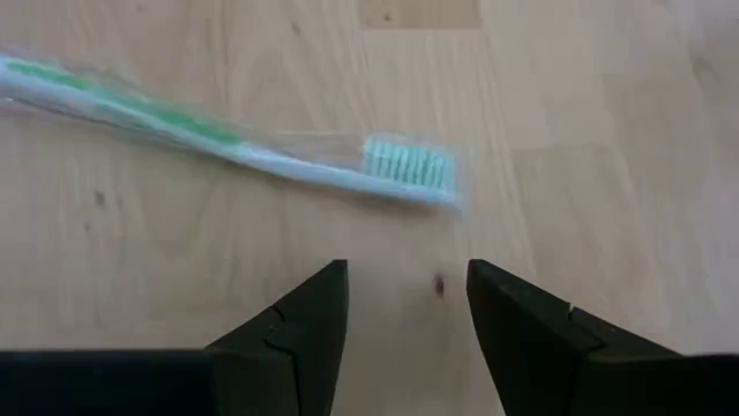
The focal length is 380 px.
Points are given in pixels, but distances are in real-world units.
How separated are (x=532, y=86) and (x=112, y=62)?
0.464 ft

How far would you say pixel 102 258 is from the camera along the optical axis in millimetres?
100

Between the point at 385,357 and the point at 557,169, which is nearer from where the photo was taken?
the point at 385,357

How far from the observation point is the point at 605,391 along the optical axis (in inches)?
2.06

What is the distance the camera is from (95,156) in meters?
0.106

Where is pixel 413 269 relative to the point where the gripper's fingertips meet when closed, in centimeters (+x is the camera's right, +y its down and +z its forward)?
(0.2, 0.0, 0.5)

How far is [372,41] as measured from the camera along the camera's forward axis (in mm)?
131

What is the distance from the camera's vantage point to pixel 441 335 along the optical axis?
0.111 m

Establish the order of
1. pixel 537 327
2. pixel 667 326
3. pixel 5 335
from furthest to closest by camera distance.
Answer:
1. pixel 667 326
2. pixel 5 335
3. pixel 537 327

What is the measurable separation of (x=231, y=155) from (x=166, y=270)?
37 millimetres

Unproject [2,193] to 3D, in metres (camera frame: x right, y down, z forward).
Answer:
(-0.099, -0.004, 0.100)

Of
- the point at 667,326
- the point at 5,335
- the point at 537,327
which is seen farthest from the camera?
the point at 667,326

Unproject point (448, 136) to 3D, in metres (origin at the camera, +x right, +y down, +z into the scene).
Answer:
(0.026, -0.025, 0.127)

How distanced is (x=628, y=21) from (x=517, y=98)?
0.227 ft

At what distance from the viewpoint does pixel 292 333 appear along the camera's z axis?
0.208ft

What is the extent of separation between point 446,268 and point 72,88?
11.9 centimetres

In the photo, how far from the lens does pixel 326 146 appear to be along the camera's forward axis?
4.68 inches

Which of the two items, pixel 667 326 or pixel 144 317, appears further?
pixel 667 326

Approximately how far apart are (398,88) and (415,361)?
3.46 inches

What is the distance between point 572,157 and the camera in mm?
134

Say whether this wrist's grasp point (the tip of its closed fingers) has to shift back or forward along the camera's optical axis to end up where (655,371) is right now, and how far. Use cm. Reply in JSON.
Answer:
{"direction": "back", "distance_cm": 6.5}

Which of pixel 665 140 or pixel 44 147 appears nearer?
pixel 44 147

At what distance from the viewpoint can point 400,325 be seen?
0.110 m

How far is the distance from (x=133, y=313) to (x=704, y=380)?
0.379 feet

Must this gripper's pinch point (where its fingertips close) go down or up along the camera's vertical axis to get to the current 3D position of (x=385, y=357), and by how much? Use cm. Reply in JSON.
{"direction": "down", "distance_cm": 2.4}

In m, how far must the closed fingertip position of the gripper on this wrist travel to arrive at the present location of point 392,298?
0.009

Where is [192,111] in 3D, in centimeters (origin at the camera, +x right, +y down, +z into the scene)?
(-5.5, -3.0, 11.4)
